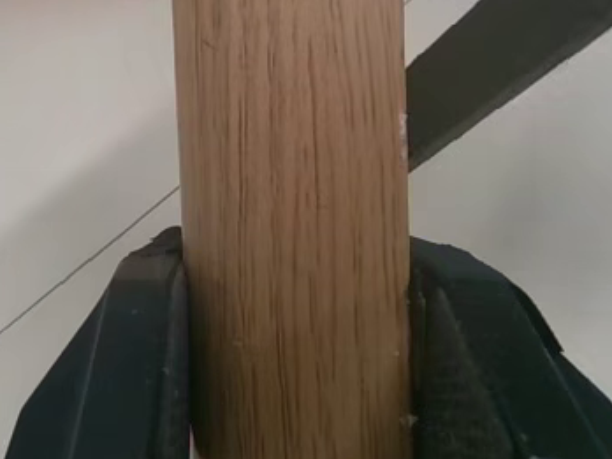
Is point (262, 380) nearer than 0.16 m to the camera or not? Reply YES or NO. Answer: YES.
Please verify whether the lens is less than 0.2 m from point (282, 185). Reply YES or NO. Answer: YES.
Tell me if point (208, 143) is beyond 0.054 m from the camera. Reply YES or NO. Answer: YES.
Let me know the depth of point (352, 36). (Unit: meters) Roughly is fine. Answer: 0.08
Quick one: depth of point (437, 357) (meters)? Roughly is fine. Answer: 0.08
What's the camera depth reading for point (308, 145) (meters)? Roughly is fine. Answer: 0.08
